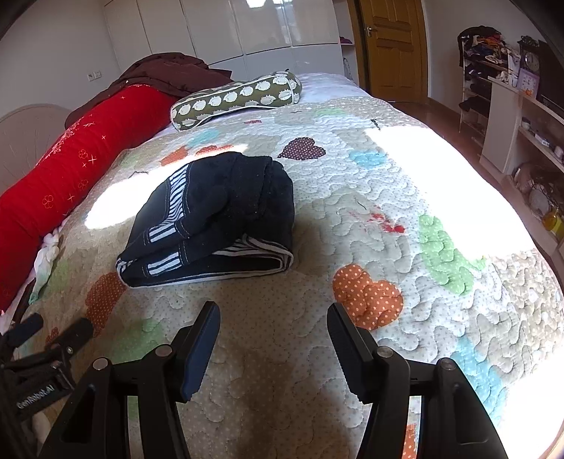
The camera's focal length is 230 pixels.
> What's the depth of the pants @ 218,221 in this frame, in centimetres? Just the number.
18.2
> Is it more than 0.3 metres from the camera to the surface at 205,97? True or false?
true
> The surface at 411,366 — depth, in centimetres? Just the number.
6.6
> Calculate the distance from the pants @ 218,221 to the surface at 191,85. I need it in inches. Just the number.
33.4
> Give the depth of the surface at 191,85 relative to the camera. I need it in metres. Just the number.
0.729
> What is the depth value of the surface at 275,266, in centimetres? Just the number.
18.7
